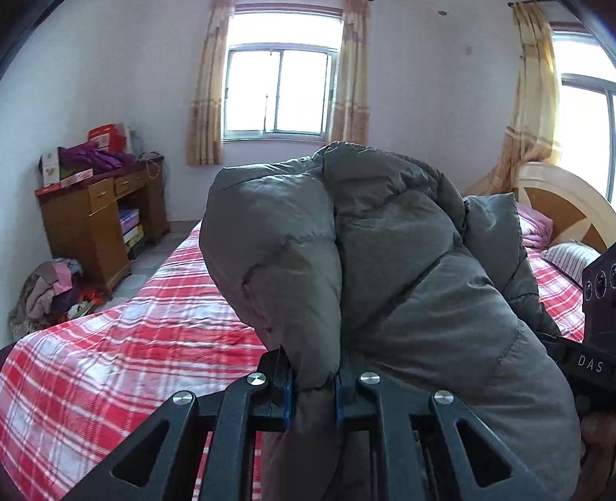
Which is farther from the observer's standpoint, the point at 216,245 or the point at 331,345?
the point at 216,245

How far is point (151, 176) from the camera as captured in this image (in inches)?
64.13

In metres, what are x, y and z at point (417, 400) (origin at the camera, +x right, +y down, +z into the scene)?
(0.037, 0.050, 0.065)

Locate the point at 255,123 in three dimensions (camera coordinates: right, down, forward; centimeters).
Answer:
(-45.7, -112.2, 191.8)

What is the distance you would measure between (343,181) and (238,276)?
0.079m

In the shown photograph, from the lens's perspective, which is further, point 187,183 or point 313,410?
point 187,183

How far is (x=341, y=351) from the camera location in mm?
94

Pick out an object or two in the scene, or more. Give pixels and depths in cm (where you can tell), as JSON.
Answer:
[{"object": "bulky grey puffer jacket", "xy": [386, 272], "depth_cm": 11.6}, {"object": "curved headboard", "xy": [564, 204]}, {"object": "striped pillow", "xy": [564, 256]}, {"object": "red-and-white plaid bed", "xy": [129, 351], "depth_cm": 26.7}, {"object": "wooden desk", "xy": [97, 216]}]

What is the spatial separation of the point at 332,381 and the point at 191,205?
89.85 inches

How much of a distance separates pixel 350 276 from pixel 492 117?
214.2 centimetres

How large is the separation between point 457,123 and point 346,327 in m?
2.462

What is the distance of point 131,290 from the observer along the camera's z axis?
4.013 feet

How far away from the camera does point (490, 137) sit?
1.359 meters

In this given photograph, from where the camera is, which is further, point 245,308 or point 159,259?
point 159,259

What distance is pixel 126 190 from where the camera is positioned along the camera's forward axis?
4.265ft

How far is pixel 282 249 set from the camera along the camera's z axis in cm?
10.0

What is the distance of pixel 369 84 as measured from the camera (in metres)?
1.734

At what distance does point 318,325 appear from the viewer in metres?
0.088
